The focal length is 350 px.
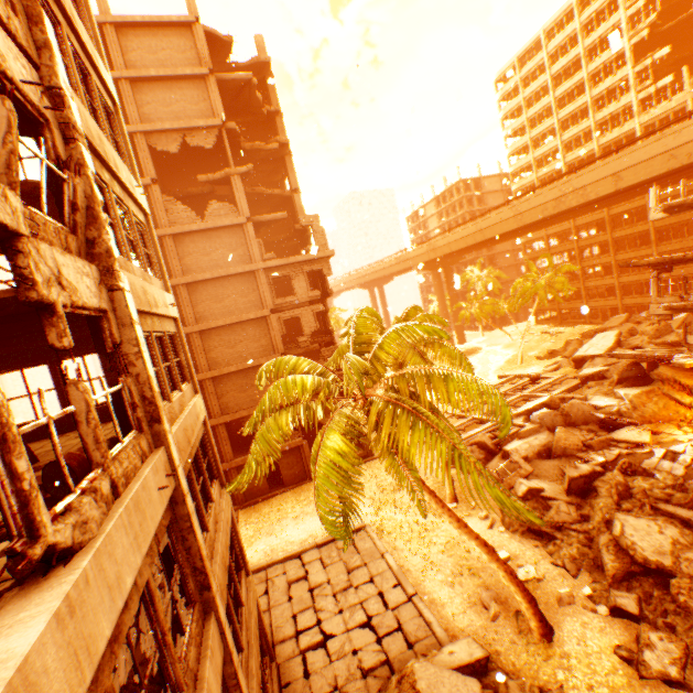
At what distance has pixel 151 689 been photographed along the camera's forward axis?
15.9 feet

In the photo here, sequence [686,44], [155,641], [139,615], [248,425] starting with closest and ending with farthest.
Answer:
[155,641]
[139,615]
[248,425]
[686,44]

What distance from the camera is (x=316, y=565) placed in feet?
52.2

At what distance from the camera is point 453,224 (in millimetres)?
75984

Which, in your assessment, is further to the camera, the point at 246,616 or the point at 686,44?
the point at 686,44

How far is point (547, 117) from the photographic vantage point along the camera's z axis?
56.5m

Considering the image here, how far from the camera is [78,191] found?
16.5 feet

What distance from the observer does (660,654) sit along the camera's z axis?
916 cm

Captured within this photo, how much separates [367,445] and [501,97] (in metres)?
62.5

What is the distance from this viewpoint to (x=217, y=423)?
75.9ft

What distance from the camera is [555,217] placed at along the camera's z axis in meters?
42.0

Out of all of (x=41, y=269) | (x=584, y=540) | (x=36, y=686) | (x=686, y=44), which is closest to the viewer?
(x=36, y=686)

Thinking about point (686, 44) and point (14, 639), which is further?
point (686, 44)

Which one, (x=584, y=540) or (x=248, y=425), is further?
(x=584, y=540)

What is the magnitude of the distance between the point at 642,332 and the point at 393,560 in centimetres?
2921

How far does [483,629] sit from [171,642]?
1121 cm

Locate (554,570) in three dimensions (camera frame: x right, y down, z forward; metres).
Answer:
(7.42, 7.97, 12.66)

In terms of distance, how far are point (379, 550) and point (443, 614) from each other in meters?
3.97

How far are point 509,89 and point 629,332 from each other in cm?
4660

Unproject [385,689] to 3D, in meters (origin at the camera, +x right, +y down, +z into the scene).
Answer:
(1.11, 9.91, 10.26)

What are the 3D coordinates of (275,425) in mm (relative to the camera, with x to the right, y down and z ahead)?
(-2162, 2417, 10775)

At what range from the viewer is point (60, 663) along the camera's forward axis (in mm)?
2280

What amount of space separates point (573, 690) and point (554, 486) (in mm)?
8387
